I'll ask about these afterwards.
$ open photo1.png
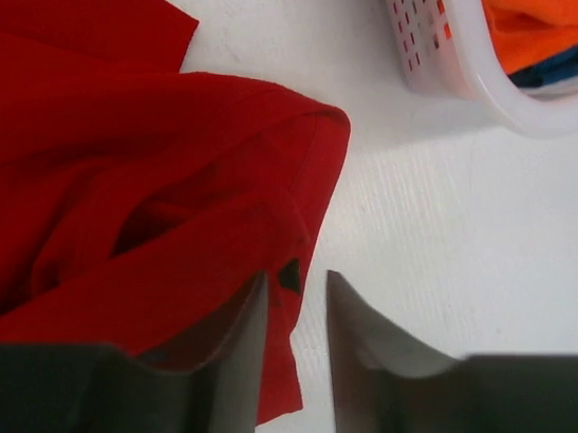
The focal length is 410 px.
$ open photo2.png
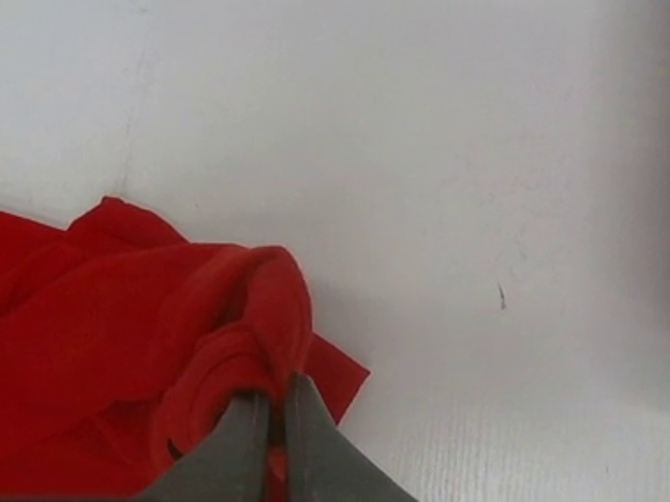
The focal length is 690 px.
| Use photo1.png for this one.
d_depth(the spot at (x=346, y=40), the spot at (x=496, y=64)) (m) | 0.096 |
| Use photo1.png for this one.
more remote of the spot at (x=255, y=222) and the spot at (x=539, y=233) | spot at (x=539, y=233) |
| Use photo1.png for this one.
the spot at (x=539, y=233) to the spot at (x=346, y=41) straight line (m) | 0.178 |
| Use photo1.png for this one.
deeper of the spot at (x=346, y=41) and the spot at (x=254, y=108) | spot at (x=346, y=41) |
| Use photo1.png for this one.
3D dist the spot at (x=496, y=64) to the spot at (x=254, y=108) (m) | 0.101 |
